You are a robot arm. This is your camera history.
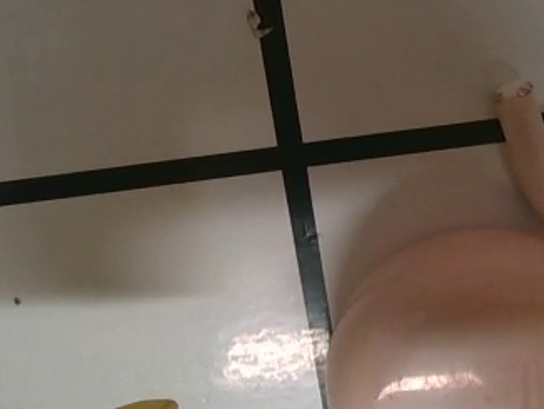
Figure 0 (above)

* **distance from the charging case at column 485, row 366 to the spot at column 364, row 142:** 39 mm
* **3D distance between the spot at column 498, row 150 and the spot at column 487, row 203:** 9 mm
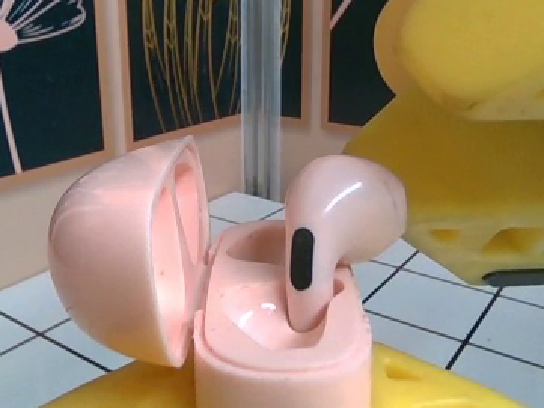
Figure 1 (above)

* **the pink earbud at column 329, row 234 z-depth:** 79 mm
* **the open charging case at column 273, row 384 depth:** 68 mm
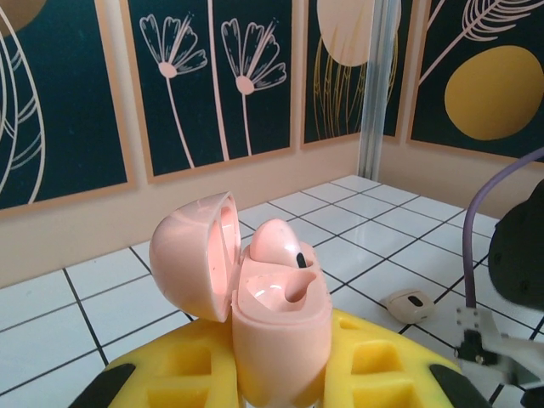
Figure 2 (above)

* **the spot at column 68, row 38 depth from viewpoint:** 430 mm
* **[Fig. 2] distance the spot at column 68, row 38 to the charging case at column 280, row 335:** 514 mm
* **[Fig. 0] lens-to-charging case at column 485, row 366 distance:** 98 mm
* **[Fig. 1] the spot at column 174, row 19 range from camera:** 707 mm
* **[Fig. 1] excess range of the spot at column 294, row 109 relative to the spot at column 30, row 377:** 392 mm
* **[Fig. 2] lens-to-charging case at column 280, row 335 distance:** 59 mm
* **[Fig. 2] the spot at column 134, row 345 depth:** 371 mm
